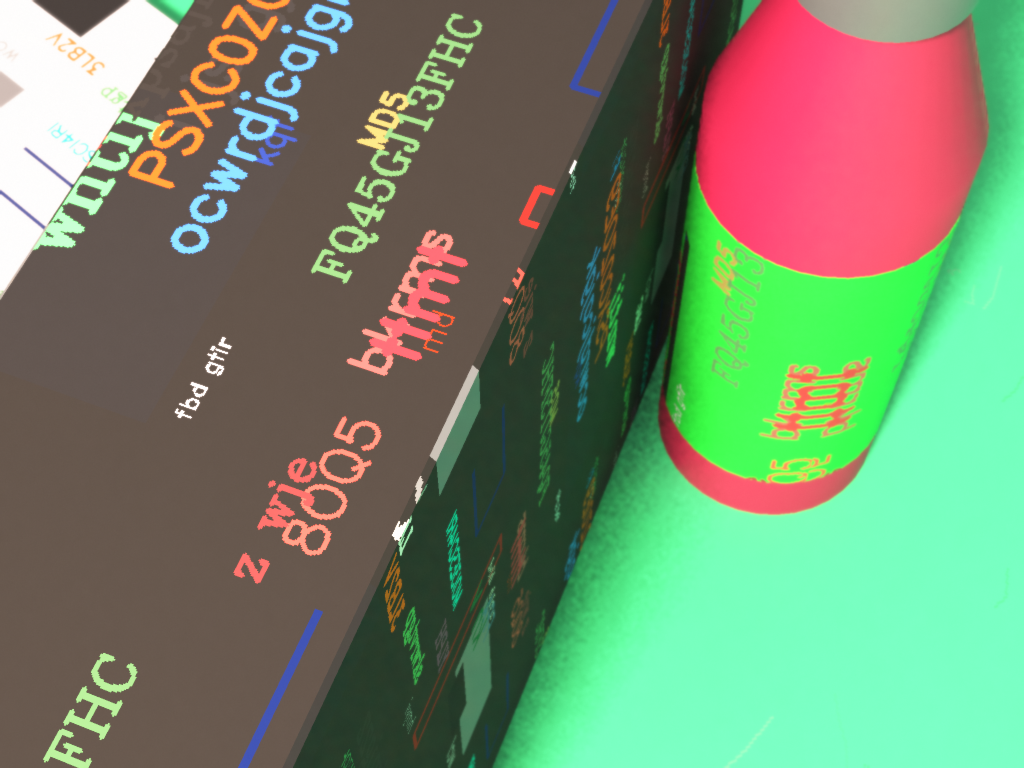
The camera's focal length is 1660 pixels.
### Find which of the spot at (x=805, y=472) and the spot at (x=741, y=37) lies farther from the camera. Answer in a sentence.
The spot at (x=805, y=472) is further.

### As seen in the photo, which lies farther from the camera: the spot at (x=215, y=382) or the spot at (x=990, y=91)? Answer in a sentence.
The spot at (x=990, y=91) lies farther out.

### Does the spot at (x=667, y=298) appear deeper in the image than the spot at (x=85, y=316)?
Yes

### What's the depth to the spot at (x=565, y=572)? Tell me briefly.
About 33.6 centimetres from the camera.

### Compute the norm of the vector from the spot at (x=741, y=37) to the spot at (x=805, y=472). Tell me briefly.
Looks like 10.4 centimetres.

